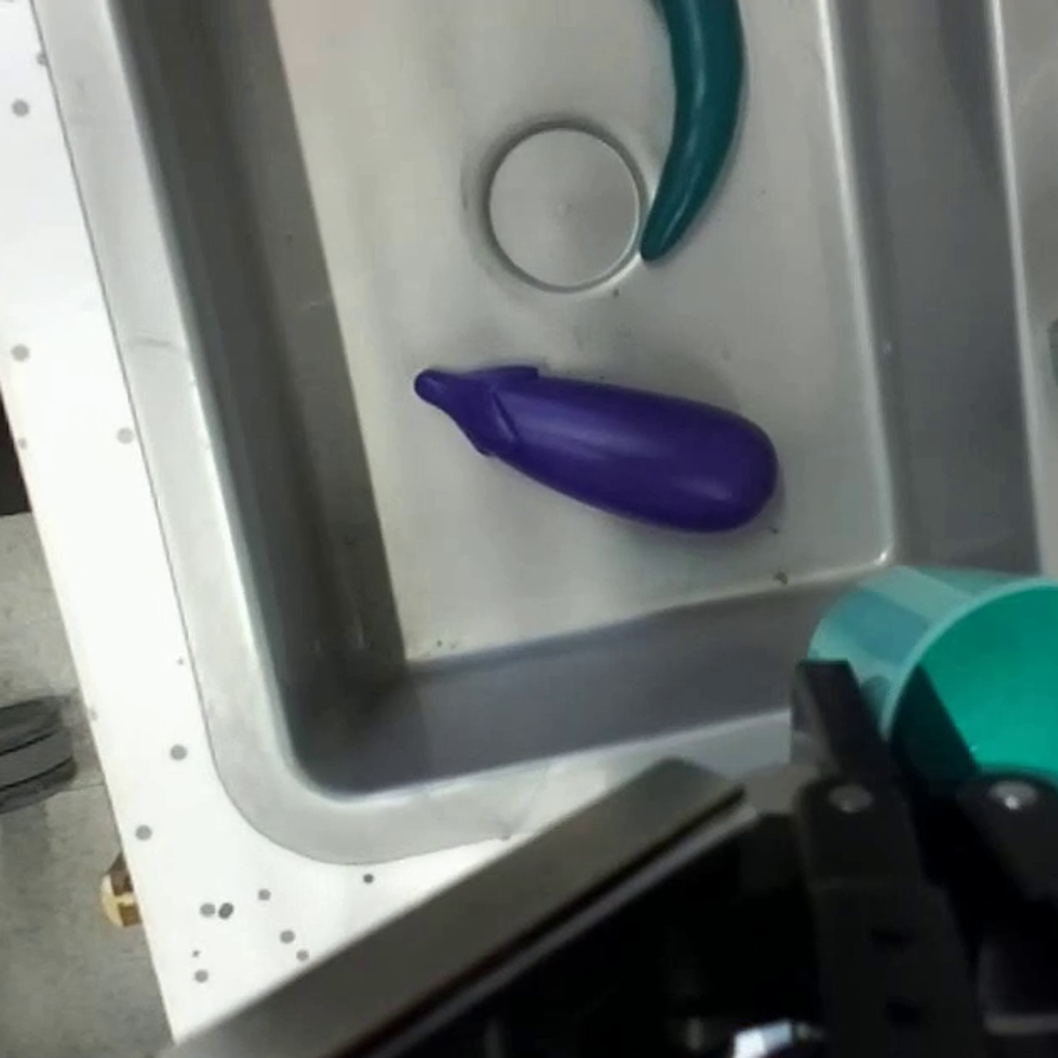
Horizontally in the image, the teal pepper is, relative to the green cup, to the left.
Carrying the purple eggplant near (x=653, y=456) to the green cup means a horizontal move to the right in the frame.
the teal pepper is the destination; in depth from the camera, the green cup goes farther
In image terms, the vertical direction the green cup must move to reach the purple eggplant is up.
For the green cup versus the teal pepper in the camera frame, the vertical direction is down.
